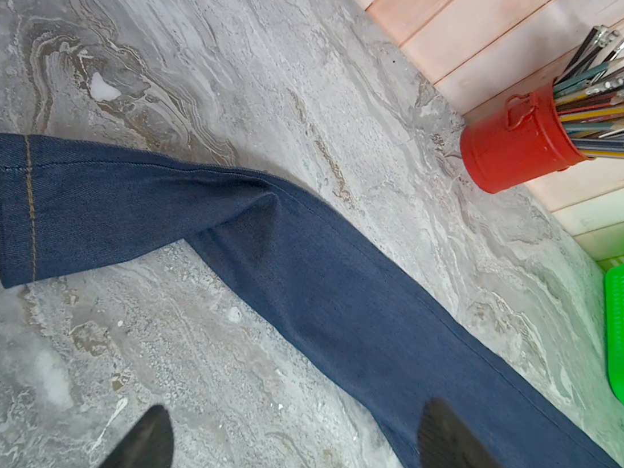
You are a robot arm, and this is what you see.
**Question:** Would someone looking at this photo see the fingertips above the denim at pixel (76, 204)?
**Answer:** No.

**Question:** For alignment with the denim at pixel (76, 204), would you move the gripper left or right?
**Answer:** Left.

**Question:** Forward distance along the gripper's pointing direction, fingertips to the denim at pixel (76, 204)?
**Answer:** About 5.9 inches.

